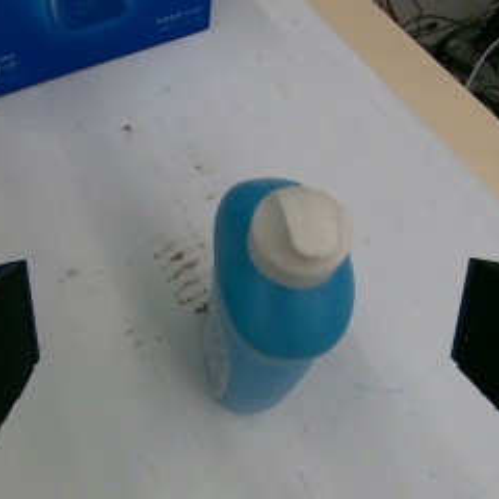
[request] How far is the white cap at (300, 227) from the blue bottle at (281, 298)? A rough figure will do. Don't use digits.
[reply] twenty-seven millimetres
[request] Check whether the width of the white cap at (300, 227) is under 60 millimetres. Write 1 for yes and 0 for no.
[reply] 1
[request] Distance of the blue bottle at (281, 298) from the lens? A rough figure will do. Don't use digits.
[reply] one hundred fifty-four millimetres
